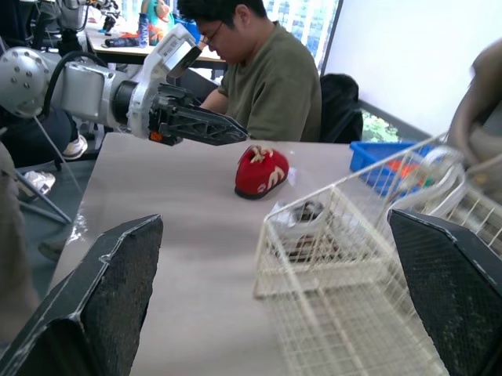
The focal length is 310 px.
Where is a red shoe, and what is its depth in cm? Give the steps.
Position in the image: (263, 168)
Edges: (256, 198), (267, 148)
Span in the image = √((267 - 256)² + (198 - 148)²) = 51 px
Physical span ≈ 8.9 cm
Depth = focal length × physical span / span in the image = 310 × 8.9 / 51 = 54.1 cm
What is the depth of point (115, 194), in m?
0.460
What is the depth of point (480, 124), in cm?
22.8
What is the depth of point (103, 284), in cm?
6.3
